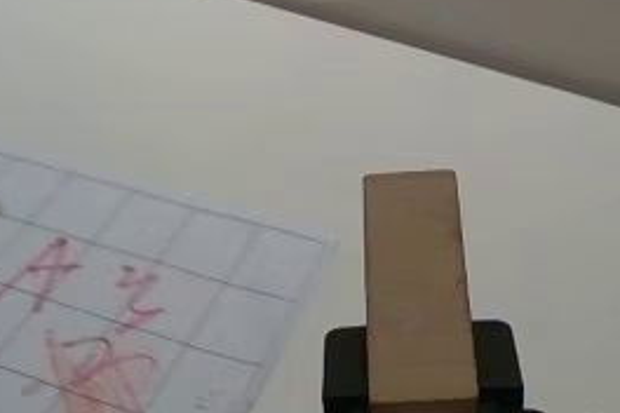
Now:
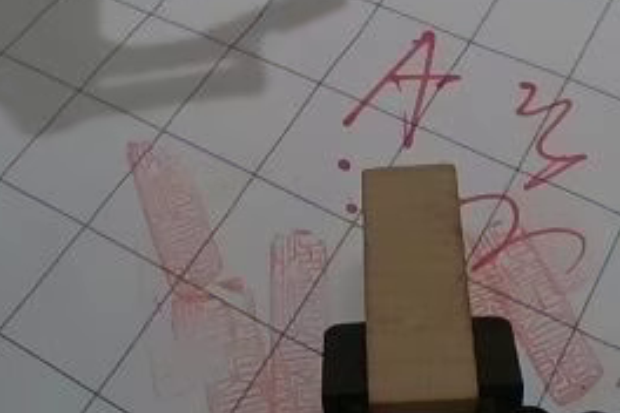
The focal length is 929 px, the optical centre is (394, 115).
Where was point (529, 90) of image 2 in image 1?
[129, 271]
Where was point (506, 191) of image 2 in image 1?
[104, 335]
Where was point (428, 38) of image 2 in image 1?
[60, 242]
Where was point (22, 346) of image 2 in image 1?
out of view
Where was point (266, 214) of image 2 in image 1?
out of view
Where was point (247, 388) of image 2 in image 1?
out of view
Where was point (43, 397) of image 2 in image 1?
out of view
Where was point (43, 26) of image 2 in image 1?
out of view
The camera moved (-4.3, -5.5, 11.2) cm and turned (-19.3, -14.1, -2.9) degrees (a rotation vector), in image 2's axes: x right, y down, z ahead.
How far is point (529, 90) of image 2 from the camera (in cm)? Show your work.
Match in image 1: (129, 271)
Lens distortion: small
Without the rotation = (129, 271) rotated by (19.3, 14.1, 2.9) degrees = (367, -54)
Disparity in x = 367 - 529 = -162 px
Pixels from centre = 367 - 394 = -27 px
Depth = (focal length * move right - pixels from centre * move ahead) / disparity = (929 * (-4.3) - (-27) * 11.2) / (-162) = (-3994.7 - (-302.4)) / (-162) = -3692.3 / (-162) = 22.8 cm
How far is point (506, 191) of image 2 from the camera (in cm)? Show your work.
Match in image 1: (104, 335)
Lens distortion: small
Without the rotation = (104, 335) rotated by (19.3, 14.1, 2.9) degrees = (344, 5)
Disparity in y = 5 - 191 = -186 px
Pixels from centre = 5 - 115 = -110 px
Depth = (focal length * move down - pixels from centre * move ahead) / disparity = (929 * (-5.5) - (-110) * 11.2) / (-186) = (-5109.5 - (-1232)) / (-186) = -3877.5 / (-186) = 20.8 cm
